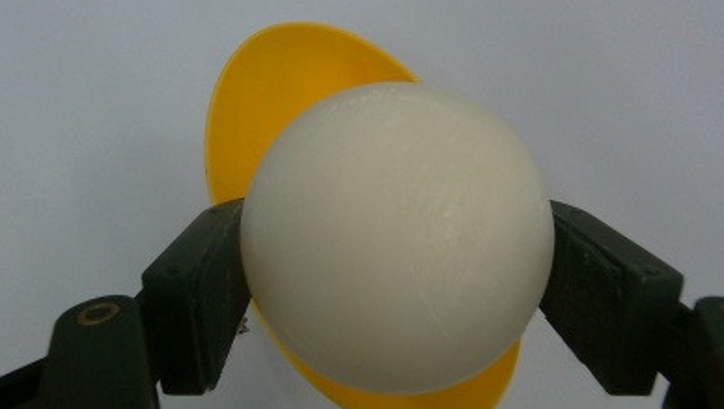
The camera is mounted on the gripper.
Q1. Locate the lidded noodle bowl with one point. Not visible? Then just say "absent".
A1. absent

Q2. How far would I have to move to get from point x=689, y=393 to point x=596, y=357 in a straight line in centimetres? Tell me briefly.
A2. It comes to 1.4 cm.

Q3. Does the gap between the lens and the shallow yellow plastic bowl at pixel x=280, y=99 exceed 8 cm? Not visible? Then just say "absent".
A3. Yes

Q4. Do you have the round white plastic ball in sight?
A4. Yes

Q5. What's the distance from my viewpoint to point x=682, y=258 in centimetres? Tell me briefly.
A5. The depth is 16.7 cm.

